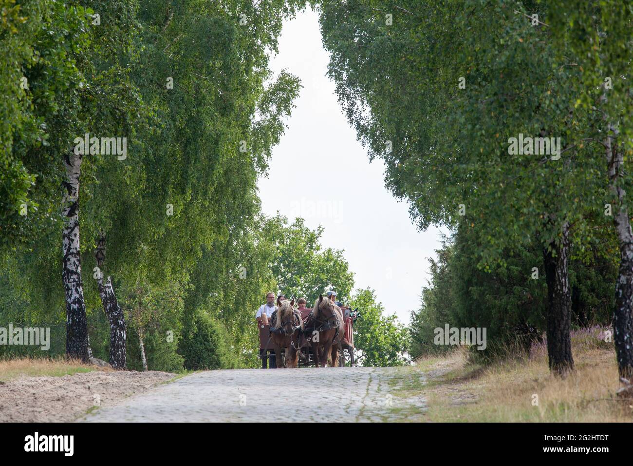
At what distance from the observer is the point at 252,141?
96.5 feet

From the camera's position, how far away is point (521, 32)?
452 inches

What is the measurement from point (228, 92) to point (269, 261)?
15.1 meters

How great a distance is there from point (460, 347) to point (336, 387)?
7474 millimetres

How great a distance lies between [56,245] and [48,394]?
9500 mm

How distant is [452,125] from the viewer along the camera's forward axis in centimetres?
1295

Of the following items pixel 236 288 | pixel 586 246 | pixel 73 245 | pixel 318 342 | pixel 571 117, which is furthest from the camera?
pixel 236 288

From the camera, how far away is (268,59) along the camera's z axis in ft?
78.6

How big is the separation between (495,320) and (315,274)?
1992 inches

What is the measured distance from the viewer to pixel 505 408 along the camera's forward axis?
33.9 ft

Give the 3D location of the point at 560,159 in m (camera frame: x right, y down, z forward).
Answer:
(3.67, -1.11, 11.85)

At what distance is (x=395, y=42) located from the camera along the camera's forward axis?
21.4m

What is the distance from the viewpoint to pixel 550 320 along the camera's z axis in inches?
544

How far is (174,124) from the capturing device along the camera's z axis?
2134 centimetres

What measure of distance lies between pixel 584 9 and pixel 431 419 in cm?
531

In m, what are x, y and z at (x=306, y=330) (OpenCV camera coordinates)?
(-0.32, 2.96, 23.84)

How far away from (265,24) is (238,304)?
1584 cm

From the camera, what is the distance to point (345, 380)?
16.5m

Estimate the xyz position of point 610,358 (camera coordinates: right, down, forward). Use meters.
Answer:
(5.40, 2.30, 14.44)
